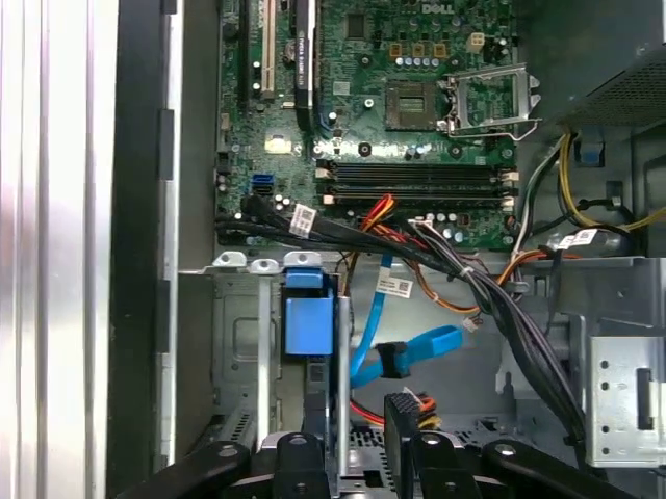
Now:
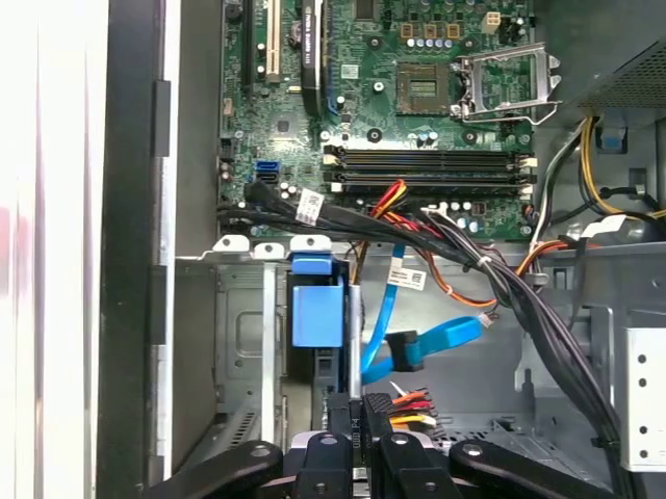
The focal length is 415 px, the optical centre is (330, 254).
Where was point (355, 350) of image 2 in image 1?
[344, 358]
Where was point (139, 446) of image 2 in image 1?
[146, 446]
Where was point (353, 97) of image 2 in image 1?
[344, 112]
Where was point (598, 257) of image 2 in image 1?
[573, 268]
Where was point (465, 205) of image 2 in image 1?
[451, 216]
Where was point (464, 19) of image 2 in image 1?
[450, 38]
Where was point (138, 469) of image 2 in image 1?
[145, 467]
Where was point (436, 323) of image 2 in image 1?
[422, 331]
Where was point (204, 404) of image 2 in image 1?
[202, 406]
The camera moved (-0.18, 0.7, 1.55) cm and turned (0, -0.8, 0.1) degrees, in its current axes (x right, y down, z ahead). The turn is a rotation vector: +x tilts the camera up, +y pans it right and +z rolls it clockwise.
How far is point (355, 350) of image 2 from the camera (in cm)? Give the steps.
Same point in image 1: (344, 358)
Lens distortion: small
With the camera's turn undone = (344, 358) rotated by (0, 0.8, -0.1) degrees = (350, 358)
Parallax in y = 358 − 350 = 8 px, too small to triangulate
Estimated depth ≈ 18.7 cm
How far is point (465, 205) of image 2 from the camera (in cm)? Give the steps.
Same point in image 1: (451, 216)
Lens distortion: small
With the camera's turn undone = (451, 216) rotated by (0, 0.8, -0.1) degrees = (457, 216)
Parallax in y = 216 − 205 = 11 px
Pixels from centre = 216 − 254 = -38 px
Depth = (focal length × move down − pixels from centre × move ahead) / parallax = (415 × 0.7 − (-38) × 1.55) / 11 = (290.5 − (-58.9)) / 11 = 349.4 / 11 = 31.8 cm
